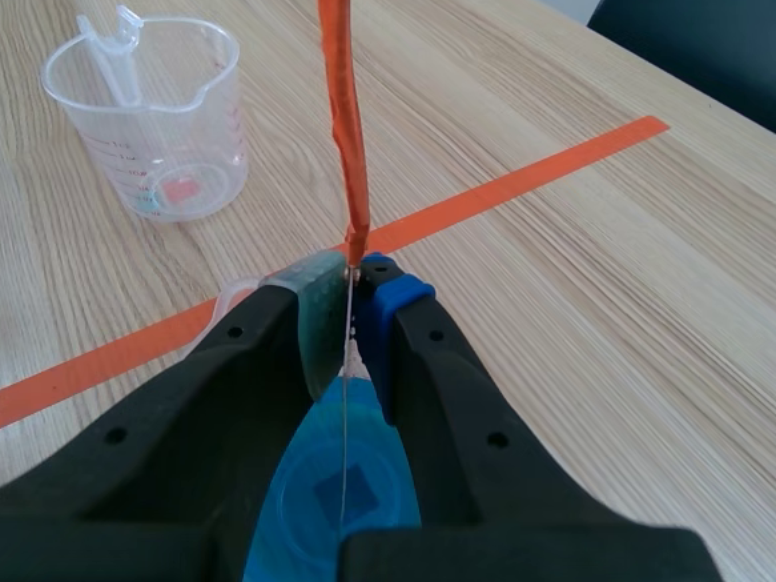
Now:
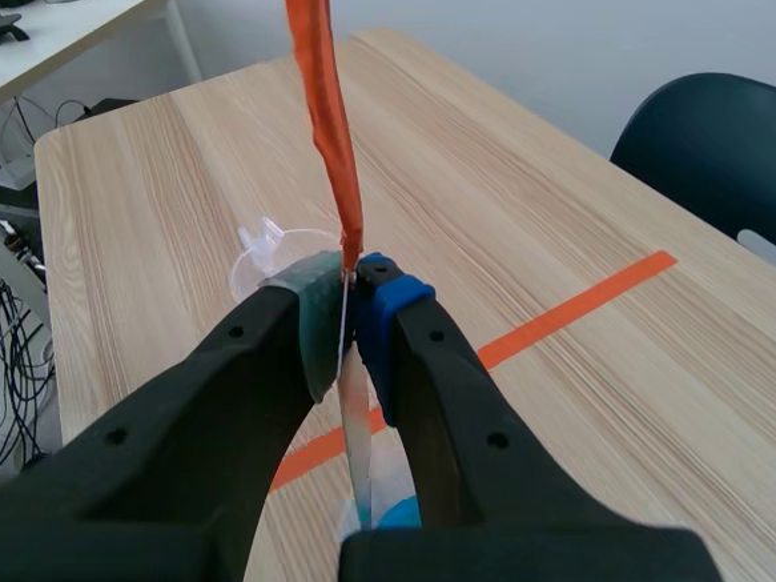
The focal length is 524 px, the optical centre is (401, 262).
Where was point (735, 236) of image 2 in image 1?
hidden
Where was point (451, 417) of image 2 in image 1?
on the gripper
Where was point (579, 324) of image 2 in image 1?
[551, 188]
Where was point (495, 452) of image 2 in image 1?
on the gripper
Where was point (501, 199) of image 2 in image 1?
[454, 53]
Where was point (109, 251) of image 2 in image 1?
out of view
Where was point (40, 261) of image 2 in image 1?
out of view
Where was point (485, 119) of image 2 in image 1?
out of view
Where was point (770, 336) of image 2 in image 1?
out of view
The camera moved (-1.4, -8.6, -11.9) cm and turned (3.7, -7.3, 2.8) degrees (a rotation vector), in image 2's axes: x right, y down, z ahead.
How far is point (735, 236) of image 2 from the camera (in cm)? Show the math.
Match in image 1: hidden, so can't triangulate
Depth by eye: about 57.4 cm
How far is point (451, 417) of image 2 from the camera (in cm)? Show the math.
Match in image 1: it moves with the camera, so can't triangulate
Depth by eye: about 7.0 cm
